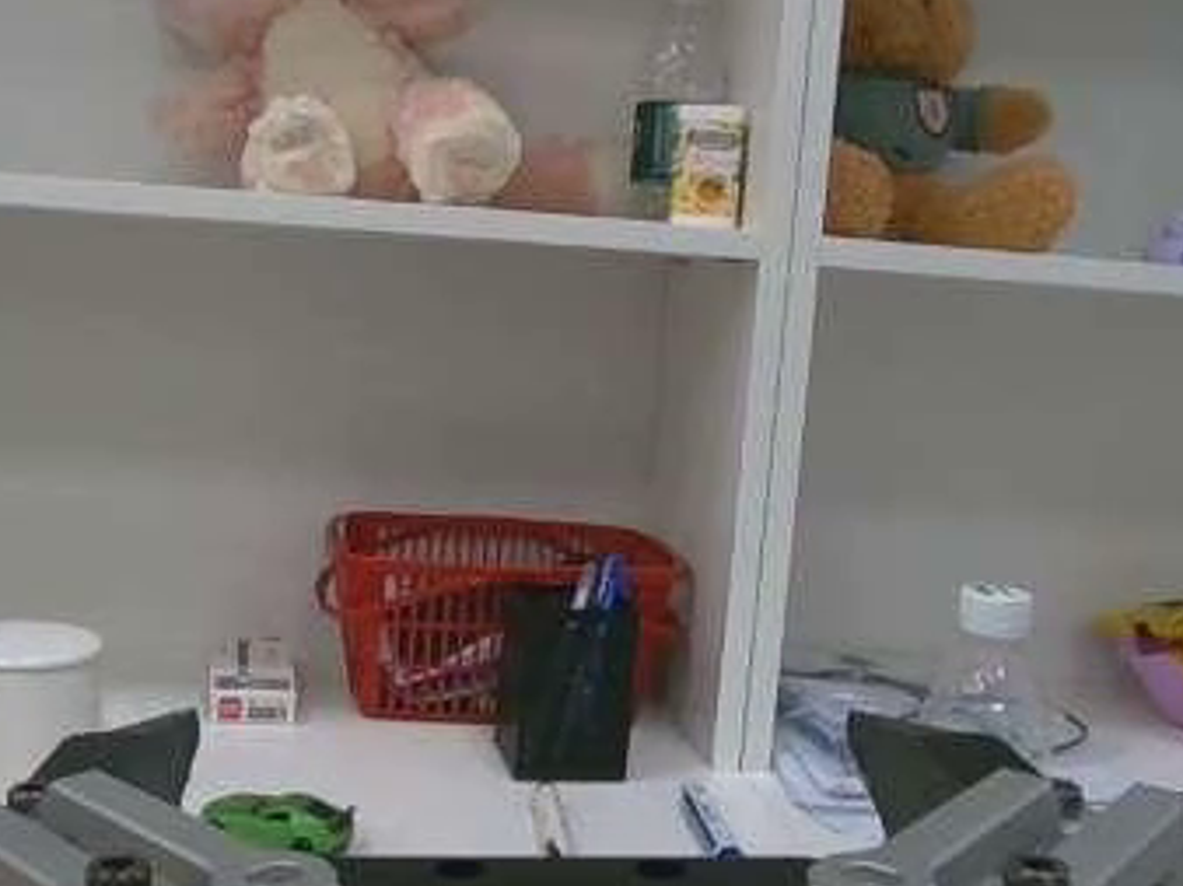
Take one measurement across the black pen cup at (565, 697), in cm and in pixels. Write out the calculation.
True size: about 11.4 cm
Edges: (559, 778), (573, 597)
Apparent size = sqrt((573 - 559)^2 + (778 - 597)^2) = 182 px
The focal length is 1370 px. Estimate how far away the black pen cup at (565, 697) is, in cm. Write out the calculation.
Depth = focal length * true size / apparent size = 1370 * 11.4 / 182 = 85.8 cm
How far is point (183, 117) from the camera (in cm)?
95.2
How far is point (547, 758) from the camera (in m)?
0.843
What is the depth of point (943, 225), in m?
0.936
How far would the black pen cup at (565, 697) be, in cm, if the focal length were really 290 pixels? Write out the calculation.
Depth = focal length * true size / apparent size = 290 * 11.4 / 182 = 18.2 cm
